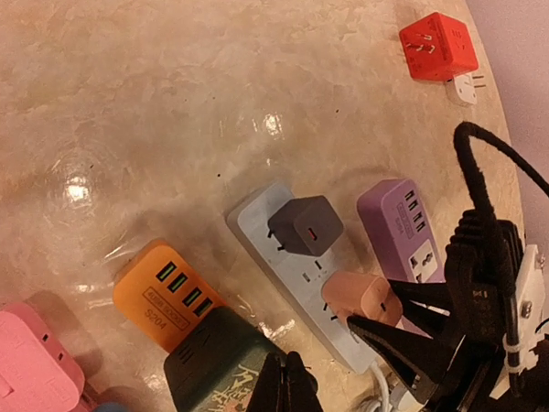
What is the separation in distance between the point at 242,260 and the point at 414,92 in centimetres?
25.3

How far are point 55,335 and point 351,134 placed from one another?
0.923ft

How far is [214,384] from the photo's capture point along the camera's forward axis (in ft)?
0.41

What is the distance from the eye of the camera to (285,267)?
0.698 feet

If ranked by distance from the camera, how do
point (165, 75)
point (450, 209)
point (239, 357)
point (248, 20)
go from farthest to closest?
point (450, 209) → point (248, 20) → point (165, 75) → point (239, 357)

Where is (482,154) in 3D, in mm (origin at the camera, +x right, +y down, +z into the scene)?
(286, -71, 378)

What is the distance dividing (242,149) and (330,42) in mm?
137

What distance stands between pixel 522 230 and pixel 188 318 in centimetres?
55.2

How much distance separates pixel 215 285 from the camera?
220 millimetres

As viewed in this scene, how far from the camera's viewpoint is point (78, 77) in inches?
7.04

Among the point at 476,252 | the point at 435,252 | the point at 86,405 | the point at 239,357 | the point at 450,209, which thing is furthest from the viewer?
the point at 450,209

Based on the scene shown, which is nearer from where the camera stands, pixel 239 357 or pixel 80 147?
pixel 239 357

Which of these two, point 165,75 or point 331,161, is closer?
point 165,75

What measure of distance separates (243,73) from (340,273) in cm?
16.5

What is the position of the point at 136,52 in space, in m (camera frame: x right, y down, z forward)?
(-0.097, -0.108, 0.196)

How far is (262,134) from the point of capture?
237 millimetres

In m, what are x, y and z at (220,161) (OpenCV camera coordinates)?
(-0.037, -0.031, 0.223)

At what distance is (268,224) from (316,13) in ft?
0.67

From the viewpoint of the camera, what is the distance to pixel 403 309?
0.21 metres

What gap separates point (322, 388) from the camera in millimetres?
258

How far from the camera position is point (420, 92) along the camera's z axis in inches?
12.60

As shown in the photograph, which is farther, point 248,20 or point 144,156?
point 248,20

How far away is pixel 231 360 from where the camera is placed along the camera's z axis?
0.429ft
